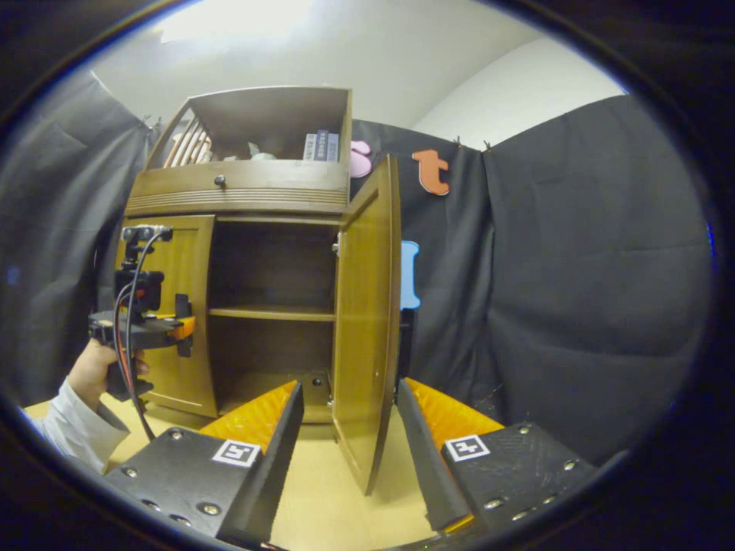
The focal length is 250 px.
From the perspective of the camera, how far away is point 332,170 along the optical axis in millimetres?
453

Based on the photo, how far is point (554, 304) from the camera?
0.631 m

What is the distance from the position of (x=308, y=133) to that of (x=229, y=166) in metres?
0.519

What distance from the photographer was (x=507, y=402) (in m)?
0.704

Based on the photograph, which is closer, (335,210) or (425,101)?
(335,210)

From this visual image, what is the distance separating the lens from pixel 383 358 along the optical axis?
0.199m

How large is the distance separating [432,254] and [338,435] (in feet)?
2.469

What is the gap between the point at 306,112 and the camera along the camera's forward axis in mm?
647

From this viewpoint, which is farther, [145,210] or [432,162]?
[432,162]

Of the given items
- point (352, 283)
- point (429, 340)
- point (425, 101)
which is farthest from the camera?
point (425, 101)

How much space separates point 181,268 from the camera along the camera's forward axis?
0.392 metres

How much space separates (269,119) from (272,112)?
0.164 feet

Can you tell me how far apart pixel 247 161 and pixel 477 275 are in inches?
34.53

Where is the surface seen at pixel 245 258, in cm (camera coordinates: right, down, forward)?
(-37.6, -6.3, 69.1)

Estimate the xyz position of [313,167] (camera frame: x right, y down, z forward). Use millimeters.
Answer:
(-105, -250, 445)

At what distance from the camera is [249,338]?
2.292 feet

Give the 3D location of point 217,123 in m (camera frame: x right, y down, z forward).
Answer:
(-0.545, -0.662, 0.620)

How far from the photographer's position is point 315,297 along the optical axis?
72.9 cm

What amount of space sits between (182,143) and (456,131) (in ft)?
5.319

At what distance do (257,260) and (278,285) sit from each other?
0.366ft

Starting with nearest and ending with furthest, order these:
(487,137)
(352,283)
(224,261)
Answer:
(352,283), (224,261), (487,137)

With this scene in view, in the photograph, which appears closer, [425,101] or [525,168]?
[525,168]

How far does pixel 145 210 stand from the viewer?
34.4 cm
